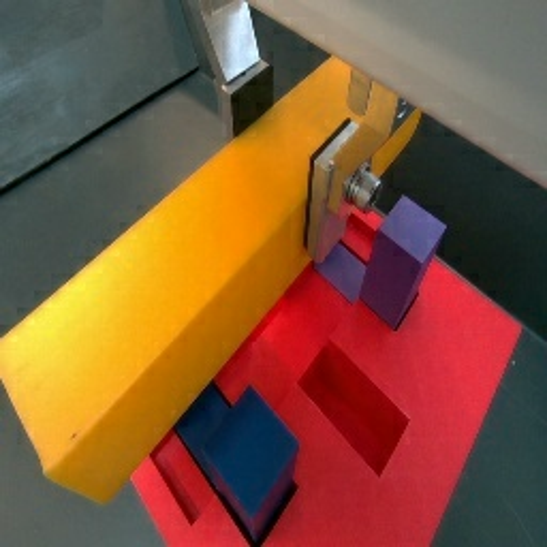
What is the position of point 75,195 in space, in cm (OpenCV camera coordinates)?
(-21.2, -6.5, 36.7)

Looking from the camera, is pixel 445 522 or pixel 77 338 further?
pixel 445 522

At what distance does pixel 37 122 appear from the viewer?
1.258ft

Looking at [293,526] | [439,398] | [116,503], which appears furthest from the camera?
[116,503]

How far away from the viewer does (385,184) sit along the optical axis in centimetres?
33.0

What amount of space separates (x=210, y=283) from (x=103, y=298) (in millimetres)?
31

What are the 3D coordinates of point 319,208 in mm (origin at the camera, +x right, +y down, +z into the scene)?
(18, -17, 115)

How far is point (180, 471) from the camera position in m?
0.197

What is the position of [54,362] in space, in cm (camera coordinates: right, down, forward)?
(-5.7, 1.8, 8.9)

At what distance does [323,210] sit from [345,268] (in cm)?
15.6

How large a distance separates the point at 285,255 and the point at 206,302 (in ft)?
0.128

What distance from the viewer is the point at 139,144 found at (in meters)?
0.408

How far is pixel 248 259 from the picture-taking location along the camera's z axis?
105mm

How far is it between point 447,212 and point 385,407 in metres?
0.159

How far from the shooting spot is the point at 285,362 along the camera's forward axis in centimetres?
22.9

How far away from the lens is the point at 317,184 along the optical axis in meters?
0.110

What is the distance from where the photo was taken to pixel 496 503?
0.751 feet

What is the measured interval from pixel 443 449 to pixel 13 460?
29.2 centimetres

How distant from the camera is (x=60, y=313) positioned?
3.75 inches

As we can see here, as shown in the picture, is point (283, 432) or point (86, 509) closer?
point (283, 432)

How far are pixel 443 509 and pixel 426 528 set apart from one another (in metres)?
0.013

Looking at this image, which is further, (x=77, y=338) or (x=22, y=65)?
(x=22, y=65)

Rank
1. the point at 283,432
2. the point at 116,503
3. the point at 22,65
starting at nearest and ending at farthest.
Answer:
the point at 283,432, the point at 116,503, the point at 22,65
